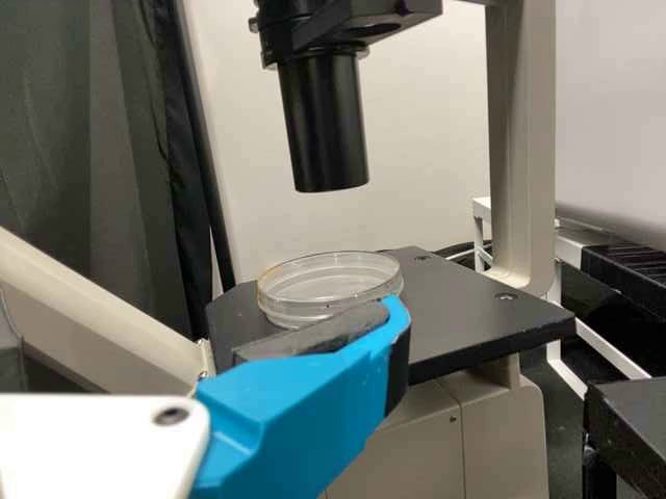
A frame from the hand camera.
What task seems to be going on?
A gripper seems to be placing or picking up a dish at a microscope.
Is the spot at [475, 410] less than 50 centimetres away from where the picture was taken?
yep
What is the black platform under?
A clear round dish
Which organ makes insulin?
The pancreas
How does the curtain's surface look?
The dark curtain hangs in vertical folds.
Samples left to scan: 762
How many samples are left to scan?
There are 762 samples left to scan.
please estimate depth for the dish near [331, 287]
Answer in centimetres. Number only.
29.3
What is the depth value of the spot at [643, 85] (centimetres)? Number only.
36.5
